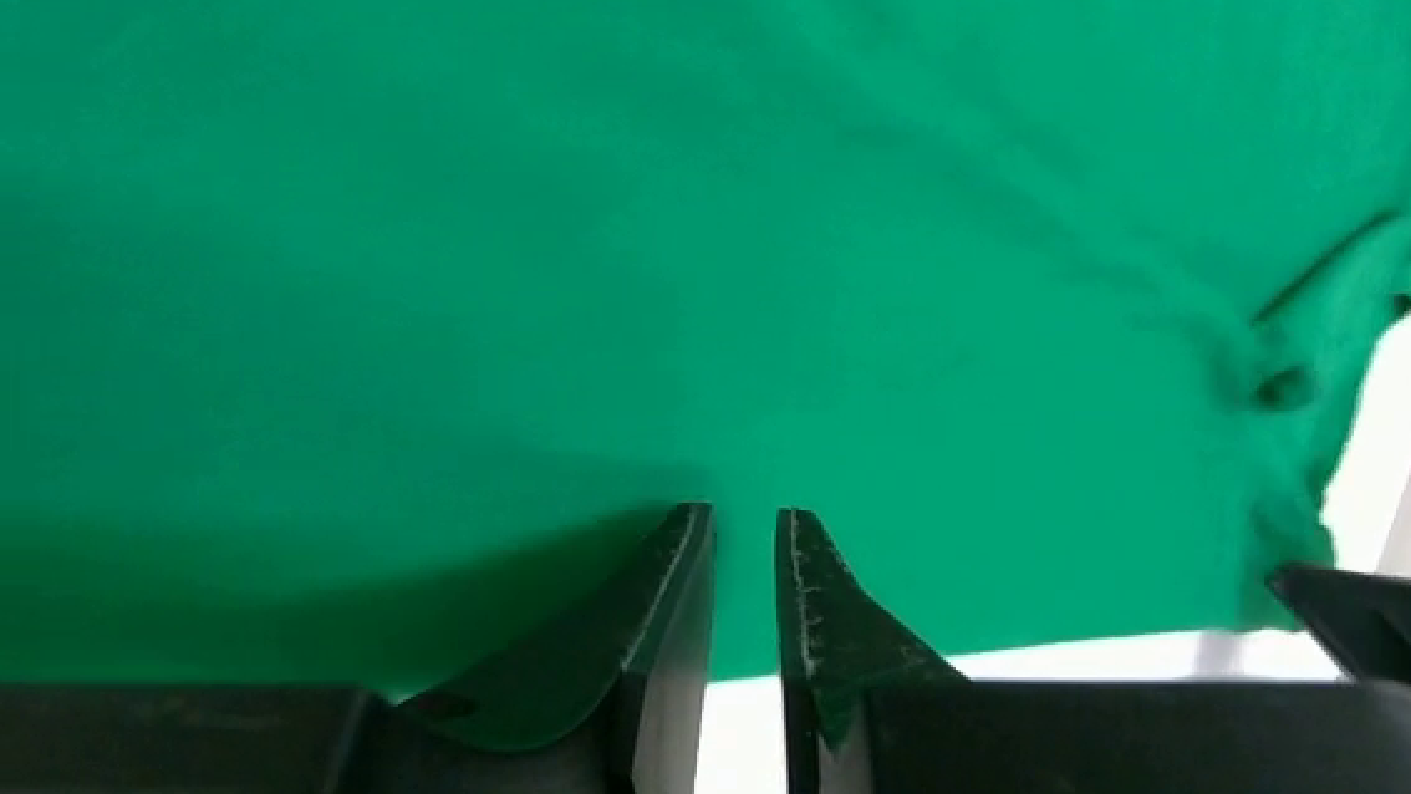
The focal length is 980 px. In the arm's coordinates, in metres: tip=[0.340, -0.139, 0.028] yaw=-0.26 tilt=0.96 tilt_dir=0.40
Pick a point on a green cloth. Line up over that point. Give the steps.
Green cloth: pixel (501, 185)
Going straight down, the gripper lands at: (668, 498)
Offset right in the picture ≈ -0.023 m
Offset up in the picture ≈ 0.052 m
Picture right, in the arm's axes = (cos(yaw), sin(yaw)) = (cos(-0.26), sin(-0.26)) = (0.966, -0.257)
Picture up, in the arm's axes = (-sin(yaw), cos(yaw)) = (0.257, 0.966)
Move = offset right × picture right + offset up × picture up = -0.023 × (0.966, -0.257) + 0.052 × (0.257, 0.966) = (-0.009, 0.056) m
Target = tip + move = (0.340, -0.139) + (-0.009, 0.056) = (0.331, -0.083) m
Length of the move = √((-0.009)² + 0.056²) = 0.057 m
Lined up to begin with (within 0.02 m)? 0.057 ≥ 0.02, so no
